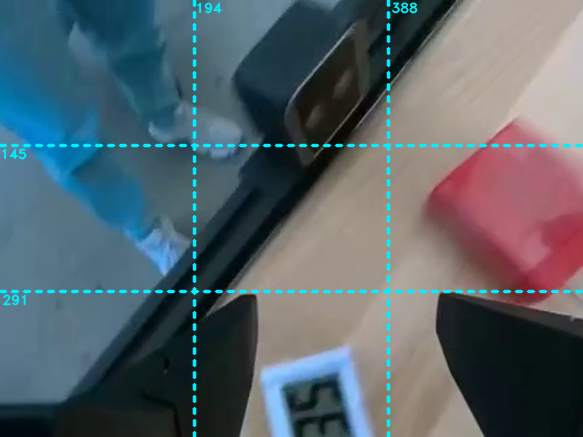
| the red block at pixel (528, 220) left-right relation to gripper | Right |
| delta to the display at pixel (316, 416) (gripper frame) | Left 9 mm, down 64 mm and forward 35 mm |
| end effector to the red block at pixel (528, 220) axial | 53 mm |
